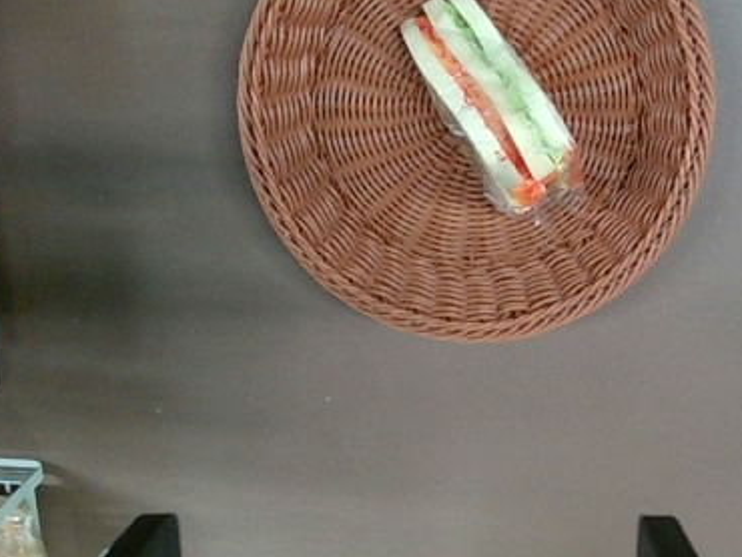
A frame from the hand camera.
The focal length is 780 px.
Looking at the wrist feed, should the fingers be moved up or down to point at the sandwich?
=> Up.
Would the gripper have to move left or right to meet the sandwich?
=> Right.
